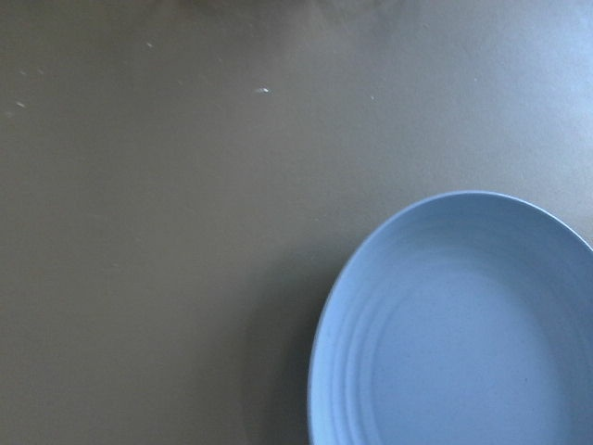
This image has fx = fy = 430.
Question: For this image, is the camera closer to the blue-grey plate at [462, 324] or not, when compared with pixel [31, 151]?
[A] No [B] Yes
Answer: [A] No

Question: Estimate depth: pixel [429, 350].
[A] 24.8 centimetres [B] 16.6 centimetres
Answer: [A] 24.8 centimetres

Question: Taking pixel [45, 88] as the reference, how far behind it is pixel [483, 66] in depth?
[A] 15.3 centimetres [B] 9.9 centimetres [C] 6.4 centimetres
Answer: [B] 9.9 centimetres

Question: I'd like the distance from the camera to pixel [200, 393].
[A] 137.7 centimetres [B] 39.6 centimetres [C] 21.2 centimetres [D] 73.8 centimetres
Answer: [C] 21.2 centimetres

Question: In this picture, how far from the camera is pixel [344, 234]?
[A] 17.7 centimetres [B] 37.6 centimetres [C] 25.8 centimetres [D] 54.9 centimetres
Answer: [C] 25.8 centimetres

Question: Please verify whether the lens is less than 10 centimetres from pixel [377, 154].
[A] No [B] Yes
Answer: [A] No

